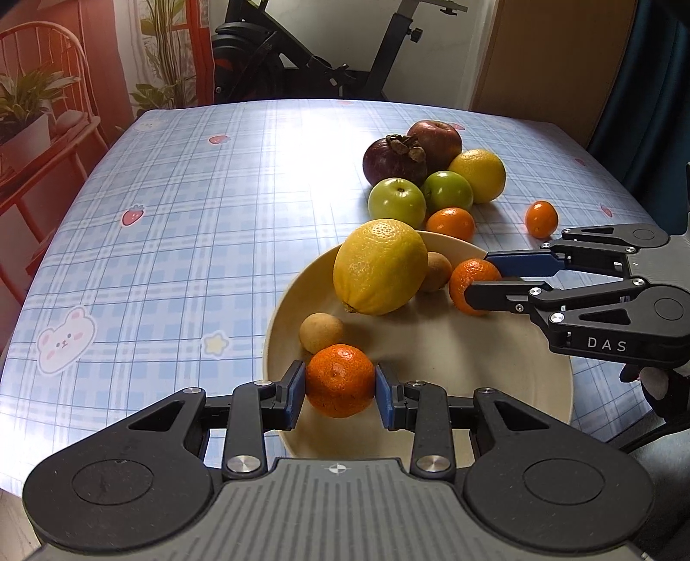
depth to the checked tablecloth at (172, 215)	26.8cm.
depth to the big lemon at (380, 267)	17.5cm.
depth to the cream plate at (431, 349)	20.1cm.
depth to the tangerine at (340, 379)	13.7cm.
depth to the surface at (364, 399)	13.9cm.
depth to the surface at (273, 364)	16.6cm.
